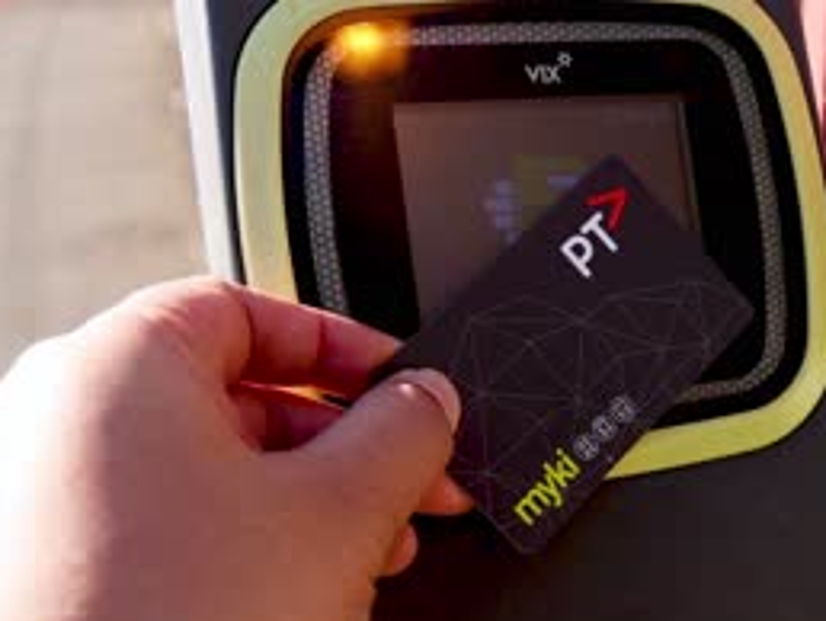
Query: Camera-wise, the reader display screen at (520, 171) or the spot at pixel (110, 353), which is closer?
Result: the spot at pixel (110, 353)
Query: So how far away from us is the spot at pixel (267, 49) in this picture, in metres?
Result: 0.611 metres
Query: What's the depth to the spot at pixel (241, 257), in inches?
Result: 24.1 inches
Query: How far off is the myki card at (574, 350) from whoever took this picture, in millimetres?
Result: 631 millimetres
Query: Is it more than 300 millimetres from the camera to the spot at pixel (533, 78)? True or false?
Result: true
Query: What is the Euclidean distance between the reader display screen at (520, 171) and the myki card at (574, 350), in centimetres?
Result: 5.2 centimetres
